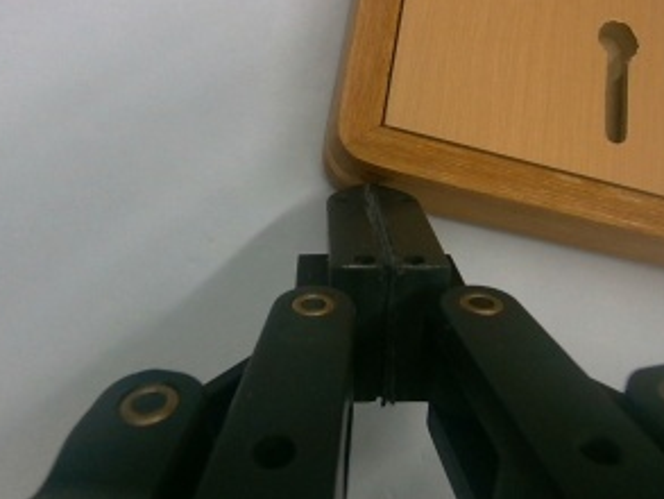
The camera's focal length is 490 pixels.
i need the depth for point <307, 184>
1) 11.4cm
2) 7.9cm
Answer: 1) 11.4cm
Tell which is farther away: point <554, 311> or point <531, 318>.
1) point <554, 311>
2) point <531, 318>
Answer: 1) point <554, 311>
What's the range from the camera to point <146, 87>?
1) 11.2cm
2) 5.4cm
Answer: 1) 11.2cm
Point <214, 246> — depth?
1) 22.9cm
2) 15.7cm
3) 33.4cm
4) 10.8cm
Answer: 4) 10.8cm
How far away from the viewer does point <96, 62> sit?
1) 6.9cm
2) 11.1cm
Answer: 2) 11.1cm
